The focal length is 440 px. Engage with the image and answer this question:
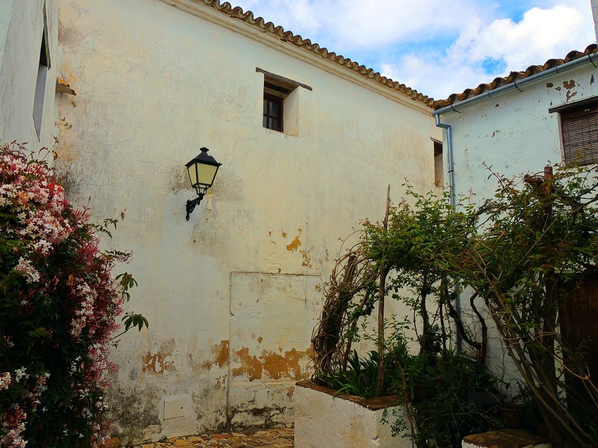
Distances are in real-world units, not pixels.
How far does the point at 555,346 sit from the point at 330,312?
7.57ft

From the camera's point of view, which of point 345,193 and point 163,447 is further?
point 345,193

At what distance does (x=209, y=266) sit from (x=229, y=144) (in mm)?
1854

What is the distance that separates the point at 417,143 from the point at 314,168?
2.93 m

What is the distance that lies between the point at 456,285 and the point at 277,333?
2.70 metres

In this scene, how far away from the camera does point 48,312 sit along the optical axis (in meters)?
1.88

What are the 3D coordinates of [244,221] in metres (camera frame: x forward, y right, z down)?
(6.53, -0.80, -0.04)

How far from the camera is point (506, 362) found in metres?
4.87

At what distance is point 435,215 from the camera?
4.34 metres

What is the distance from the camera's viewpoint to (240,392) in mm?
6121

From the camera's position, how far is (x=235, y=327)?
6.21m

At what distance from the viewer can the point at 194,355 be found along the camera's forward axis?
19.1 ft

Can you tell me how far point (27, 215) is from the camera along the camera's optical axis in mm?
1992

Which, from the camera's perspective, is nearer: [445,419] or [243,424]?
[445,419]

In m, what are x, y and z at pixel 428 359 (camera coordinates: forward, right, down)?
(4.95, 1.46, 1.52)

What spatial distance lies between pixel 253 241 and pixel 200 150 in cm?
153

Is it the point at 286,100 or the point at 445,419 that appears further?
the point at 286,100

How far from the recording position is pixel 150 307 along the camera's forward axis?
556 cm

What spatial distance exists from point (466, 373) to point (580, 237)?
194 cm

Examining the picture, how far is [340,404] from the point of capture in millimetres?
4520

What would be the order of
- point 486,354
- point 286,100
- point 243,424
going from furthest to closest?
point 286,100, point 243,424, point 486,354

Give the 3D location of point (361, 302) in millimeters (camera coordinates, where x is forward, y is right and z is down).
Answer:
(4715, 675, 844)

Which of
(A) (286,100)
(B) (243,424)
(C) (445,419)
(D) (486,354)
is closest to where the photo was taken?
(C) (445,419)
